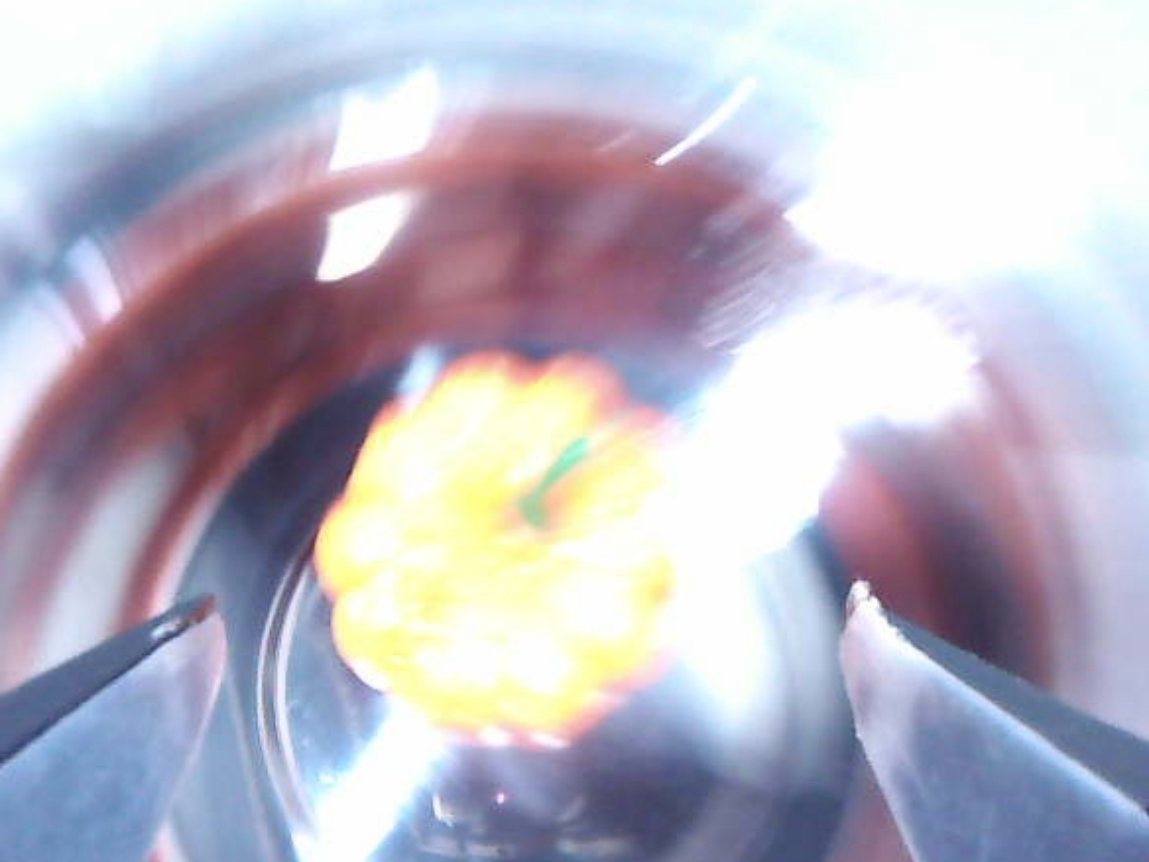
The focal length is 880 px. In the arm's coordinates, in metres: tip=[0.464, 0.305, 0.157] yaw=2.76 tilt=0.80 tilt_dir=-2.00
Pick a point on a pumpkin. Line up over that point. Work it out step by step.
Pumpkin: at (490, 550)
Going straight down, the gripper lands at: (523, 667)
Error right in the image ≈ -0.006 m
Error up in the image ≈ 0.021 m
Image right, in the arm's axes = (cos(yaw), sin(yaw)) = (cos(2.76), sin(2.76)) = (-0.928, 0.372)
Image up, in the arm's axes = (-sin(yaw), cos(yaw)) = (-0.372, -0.928)
Move = error right · image right + error up · image up = -0.006 · (-0.928, 0.372) + 0.021 · (-0.372, -0.928) = (-0.002, -0.022) m
New position = tip + move = (0.464, 0.305) + (-0.002, -0.022) = (0.462, 0.283) m
Length of the move = √((-0.002)² + (-0.022)²) = 0.022 m
Already lined up (within 0.02 m)? 0.022 ≥ 0.02, so no
